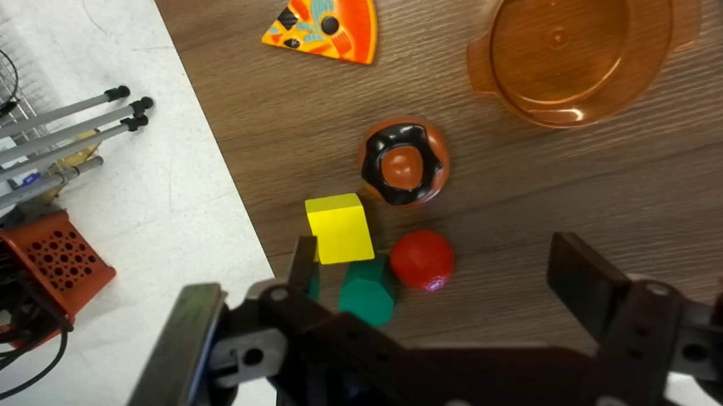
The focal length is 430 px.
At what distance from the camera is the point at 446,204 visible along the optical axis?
29.3 centimetres

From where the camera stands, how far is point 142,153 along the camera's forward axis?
1104mm

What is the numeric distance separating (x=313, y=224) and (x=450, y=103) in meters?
0.118

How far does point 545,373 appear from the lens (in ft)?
0.288

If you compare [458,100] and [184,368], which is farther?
[458,100]

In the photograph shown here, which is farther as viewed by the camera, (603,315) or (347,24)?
(347,24)

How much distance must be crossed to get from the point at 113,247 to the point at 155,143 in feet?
1.186

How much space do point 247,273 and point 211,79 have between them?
3.179 feet

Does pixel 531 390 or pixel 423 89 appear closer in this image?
pixel 531 390

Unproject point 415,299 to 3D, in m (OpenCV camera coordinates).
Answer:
(0.042, 0.075, 0.327)

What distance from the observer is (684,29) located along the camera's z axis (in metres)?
0.201

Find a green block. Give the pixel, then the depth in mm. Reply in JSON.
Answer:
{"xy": [368, 292], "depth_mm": 284}

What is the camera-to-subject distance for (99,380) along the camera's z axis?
1.440 metres

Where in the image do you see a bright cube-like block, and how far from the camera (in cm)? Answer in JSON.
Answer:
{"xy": [341, 230], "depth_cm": 28.5}

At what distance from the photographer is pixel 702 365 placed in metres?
0.113

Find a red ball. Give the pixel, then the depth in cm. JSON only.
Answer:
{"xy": [422, 260], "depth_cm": 27.4}

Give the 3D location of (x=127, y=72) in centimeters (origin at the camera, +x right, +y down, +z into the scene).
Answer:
(-57.1, -31.9, 103.6)

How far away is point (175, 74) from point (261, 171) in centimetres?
85.5

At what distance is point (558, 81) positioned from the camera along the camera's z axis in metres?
0.250

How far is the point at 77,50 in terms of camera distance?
1.035 metres

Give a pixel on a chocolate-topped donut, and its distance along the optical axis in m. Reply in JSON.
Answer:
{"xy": [402, 161], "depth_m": 0.262}
